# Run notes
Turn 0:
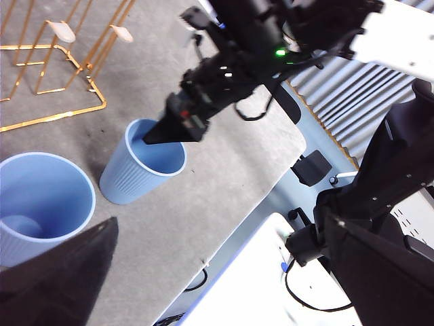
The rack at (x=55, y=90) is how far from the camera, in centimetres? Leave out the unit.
46
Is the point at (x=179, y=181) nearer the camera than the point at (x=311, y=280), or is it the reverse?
point at (x=179, y=181)
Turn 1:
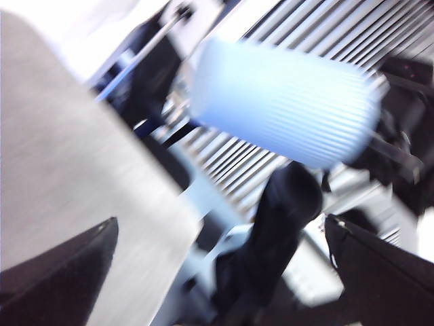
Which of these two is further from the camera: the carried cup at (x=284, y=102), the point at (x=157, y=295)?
point at (x=157, y=295)
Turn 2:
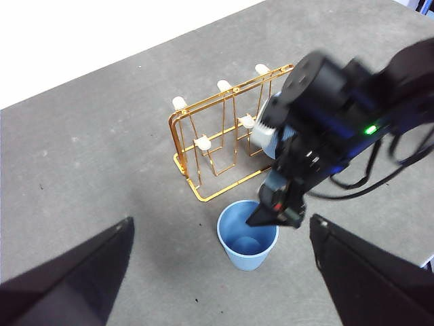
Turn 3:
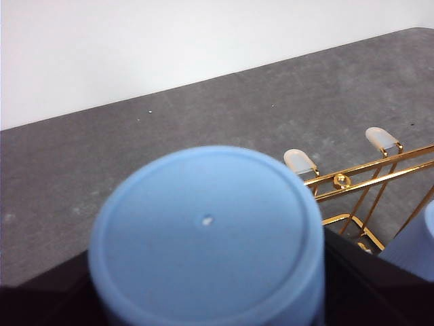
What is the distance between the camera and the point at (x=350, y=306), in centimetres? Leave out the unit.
9
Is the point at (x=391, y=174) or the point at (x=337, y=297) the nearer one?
point at (x=337, y=297)
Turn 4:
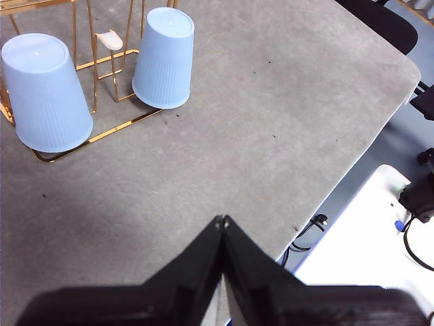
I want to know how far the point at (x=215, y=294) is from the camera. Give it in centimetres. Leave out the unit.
11
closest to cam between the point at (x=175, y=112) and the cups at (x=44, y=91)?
cups at (x=44, y=91)
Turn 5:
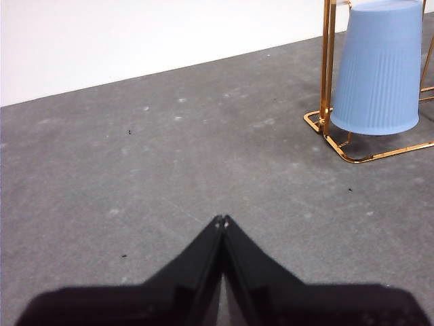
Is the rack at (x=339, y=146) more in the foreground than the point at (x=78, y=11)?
Yes.
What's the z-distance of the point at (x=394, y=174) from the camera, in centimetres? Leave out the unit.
31
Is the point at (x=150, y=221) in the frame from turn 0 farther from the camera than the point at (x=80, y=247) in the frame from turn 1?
Yes.
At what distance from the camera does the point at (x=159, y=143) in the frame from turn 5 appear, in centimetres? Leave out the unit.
43
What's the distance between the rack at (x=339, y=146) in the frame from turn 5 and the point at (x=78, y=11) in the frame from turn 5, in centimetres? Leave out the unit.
56
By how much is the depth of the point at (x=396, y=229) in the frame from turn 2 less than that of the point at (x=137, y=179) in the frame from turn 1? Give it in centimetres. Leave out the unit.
30
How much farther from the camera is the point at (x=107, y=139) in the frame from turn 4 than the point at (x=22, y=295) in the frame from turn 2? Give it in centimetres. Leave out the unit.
36
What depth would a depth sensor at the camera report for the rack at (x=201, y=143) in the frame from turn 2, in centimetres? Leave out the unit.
46
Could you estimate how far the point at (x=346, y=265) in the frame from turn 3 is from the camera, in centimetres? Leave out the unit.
10
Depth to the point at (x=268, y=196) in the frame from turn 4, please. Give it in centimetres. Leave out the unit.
46
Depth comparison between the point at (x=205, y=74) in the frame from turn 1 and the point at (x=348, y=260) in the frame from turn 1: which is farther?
point at (x=205, y=74) in the frame from turn 1
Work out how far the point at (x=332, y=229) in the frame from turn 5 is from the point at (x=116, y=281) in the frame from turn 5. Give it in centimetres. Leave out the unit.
19
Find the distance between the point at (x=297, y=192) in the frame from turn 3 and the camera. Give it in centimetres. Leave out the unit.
9
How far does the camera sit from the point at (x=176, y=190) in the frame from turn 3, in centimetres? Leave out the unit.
9
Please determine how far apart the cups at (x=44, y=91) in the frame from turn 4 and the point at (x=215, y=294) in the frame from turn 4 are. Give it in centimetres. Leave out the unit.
28
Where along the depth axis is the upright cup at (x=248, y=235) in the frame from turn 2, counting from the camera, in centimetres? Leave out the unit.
51
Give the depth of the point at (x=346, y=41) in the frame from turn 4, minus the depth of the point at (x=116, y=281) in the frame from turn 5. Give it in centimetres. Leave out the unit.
49
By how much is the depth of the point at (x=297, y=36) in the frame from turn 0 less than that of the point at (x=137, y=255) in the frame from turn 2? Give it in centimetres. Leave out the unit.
22
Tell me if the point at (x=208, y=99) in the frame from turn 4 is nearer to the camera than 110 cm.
Yes.
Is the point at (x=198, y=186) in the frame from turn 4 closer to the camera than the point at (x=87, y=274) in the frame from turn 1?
No.
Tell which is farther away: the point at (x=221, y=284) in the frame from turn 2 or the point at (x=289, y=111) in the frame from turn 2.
point at (x=221, y=284) in the frame from turn 2
